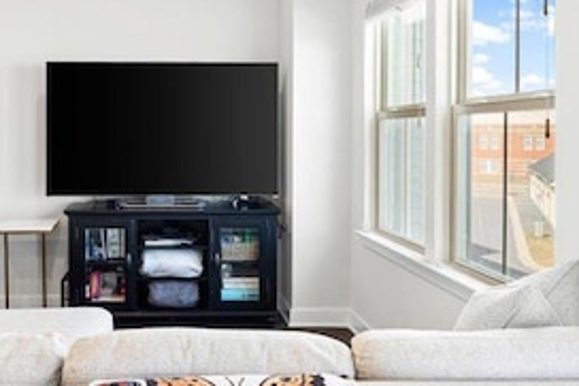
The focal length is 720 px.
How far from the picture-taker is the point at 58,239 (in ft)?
15.9

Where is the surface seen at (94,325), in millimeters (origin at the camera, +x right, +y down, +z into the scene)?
(-784, 526, 2878)

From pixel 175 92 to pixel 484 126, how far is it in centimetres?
213

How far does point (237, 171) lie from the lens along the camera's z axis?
184 inches

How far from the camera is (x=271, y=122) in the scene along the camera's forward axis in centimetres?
468

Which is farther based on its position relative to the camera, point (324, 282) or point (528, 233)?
point (324, 282)

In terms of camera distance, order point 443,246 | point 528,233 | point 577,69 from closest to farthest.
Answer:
point 577,69 → point 528,233 → point 443,246

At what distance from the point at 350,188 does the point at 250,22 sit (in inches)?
52.7

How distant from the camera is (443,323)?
323 centimetres

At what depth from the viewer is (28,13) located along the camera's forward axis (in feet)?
15.3

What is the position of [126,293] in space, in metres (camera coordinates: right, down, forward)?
(-1.03, 0.62, 4.53)

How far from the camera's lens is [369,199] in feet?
14.5

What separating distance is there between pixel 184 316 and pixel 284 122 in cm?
140

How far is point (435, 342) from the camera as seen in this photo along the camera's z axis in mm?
1722

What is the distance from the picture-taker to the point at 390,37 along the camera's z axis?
4199 millimetres

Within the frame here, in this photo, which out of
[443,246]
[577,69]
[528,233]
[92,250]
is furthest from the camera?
[92,250]

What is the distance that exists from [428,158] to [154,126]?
1898 mm

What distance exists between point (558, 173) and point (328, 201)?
2.35 metres

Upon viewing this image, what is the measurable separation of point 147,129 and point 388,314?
6.03 feet

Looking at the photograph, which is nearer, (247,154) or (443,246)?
(443,246)

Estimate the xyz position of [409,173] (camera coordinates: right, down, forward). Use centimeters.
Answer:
(62, -11, 396)

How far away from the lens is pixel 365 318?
4.41 m

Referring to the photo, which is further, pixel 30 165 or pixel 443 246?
pixel 30 165
